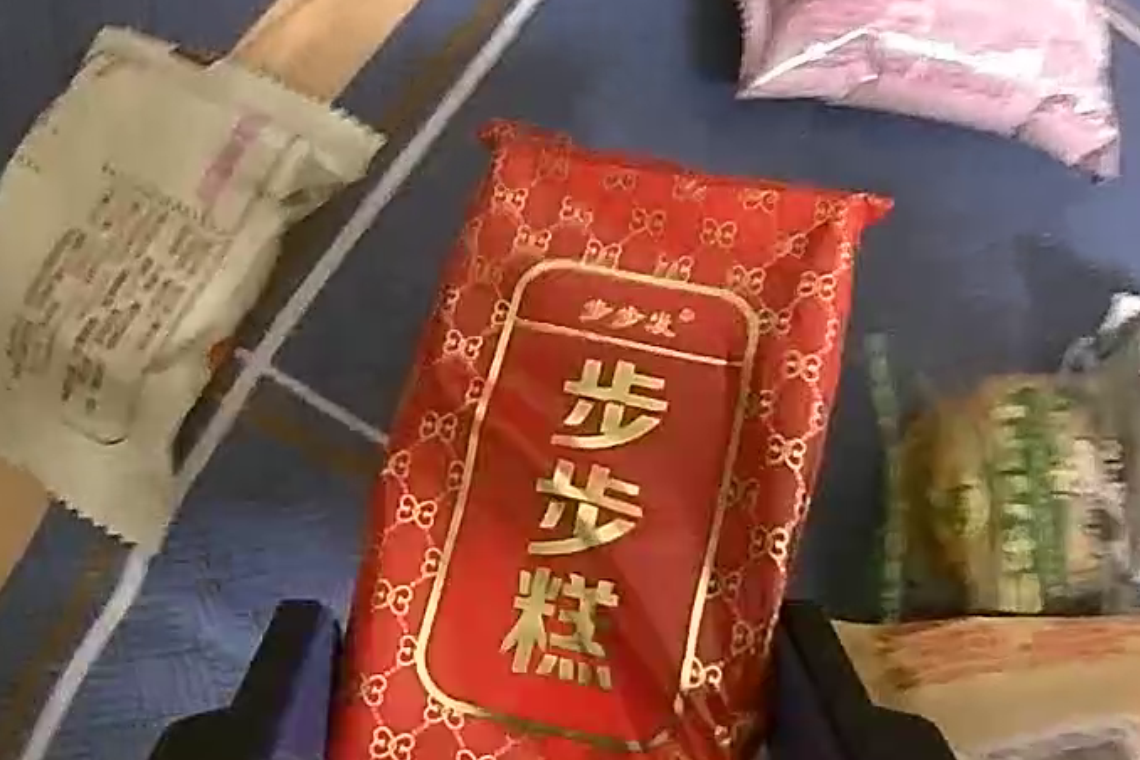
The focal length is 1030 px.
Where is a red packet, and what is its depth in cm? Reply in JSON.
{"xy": [606, 448], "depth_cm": 11.9}
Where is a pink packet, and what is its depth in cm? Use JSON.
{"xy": [866, 7], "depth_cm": 20.5}
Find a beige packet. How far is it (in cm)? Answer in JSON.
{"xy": [63, 340], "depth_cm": 16.1}
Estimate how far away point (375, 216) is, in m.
0.197
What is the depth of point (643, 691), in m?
0.107
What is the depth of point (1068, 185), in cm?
24.2
